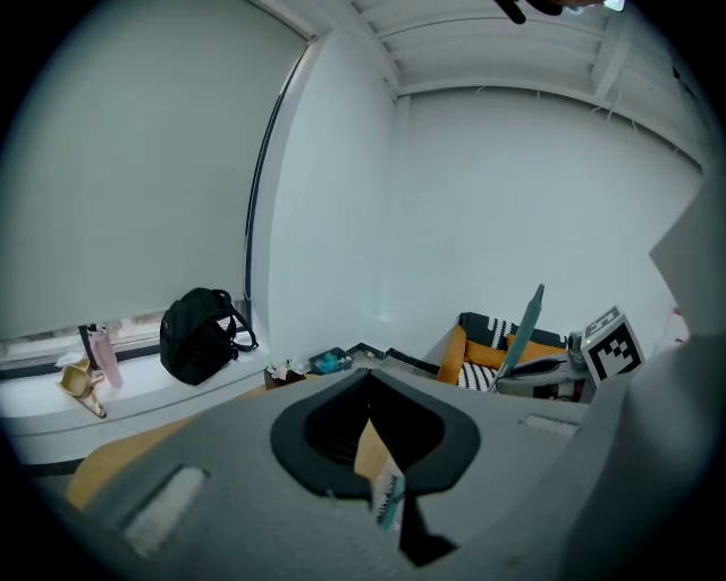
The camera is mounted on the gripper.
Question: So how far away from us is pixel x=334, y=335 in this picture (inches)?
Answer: It's 49.9in away.

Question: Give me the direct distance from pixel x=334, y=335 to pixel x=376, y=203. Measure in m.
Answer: approx 1.113m

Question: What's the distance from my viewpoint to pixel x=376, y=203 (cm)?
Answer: 134.2cm or so.

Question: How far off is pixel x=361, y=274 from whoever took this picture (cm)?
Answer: Roughly 138.4cm.

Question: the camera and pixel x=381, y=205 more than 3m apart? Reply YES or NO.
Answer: NO

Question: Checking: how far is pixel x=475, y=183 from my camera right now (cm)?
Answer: I'd say 107.5cm.

